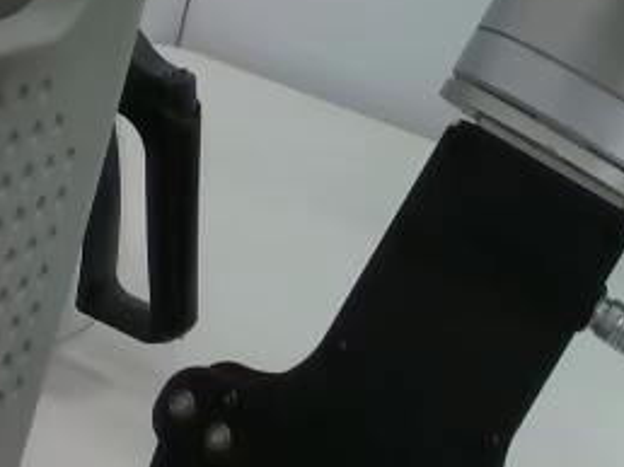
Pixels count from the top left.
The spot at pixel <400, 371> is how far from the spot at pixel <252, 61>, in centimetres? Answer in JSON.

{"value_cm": 69.1}

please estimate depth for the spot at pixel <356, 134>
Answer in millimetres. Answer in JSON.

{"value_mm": 866}

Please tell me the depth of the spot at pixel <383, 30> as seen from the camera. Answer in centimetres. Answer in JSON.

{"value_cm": 90.6}

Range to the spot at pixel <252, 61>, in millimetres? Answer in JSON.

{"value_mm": 943}

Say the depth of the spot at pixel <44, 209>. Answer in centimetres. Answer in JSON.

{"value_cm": 33.7}

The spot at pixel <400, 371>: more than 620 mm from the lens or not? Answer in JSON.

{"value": false}

